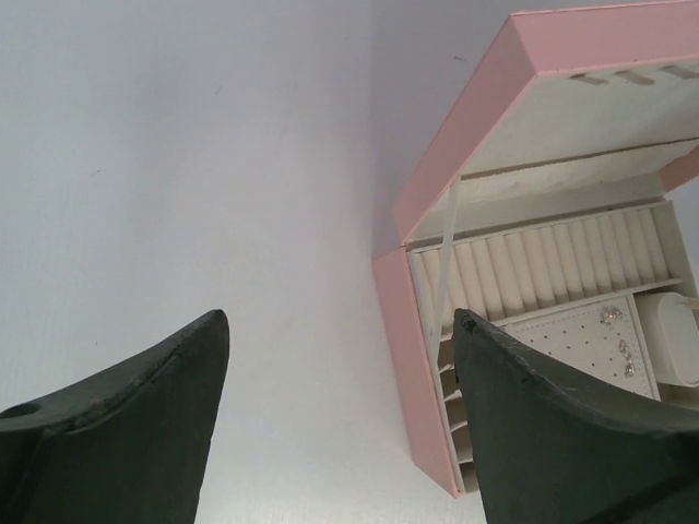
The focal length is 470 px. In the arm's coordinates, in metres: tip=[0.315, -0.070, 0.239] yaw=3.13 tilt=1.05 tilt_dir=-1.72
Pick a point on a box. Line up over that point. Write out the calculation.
Box: at (619, 95)
Where the gripper would land: (279, 329)
Error right in the image ≈ 0.142 m
Error up in the image ≈ 0.106 m
Image right, in the arm's axes = (cos(yaw), sin(yaw)) = (cos(3.13), sin(3.13)) = (-1.000, 0.012)
Image up, in the arm's axes = (-sin(yaw), cos(yaw)) = (-0.012, -1.000)
Move = error right · image right + error up · image up = 0.142 · (-1.000, 0.012) + 0.106 · (-0.012, -1.000) = (-0.143, -0.104) m
New position = tip + move = (0.315, -0.070) + (-0.143, -0.104) = (0.172, -0.174) m
Distance to move = √((-0.143)² + (-0.104)²) = 0.177 m
Lined up before the move (within 0.02 m)? 0.177 ≥ 0.02, so no
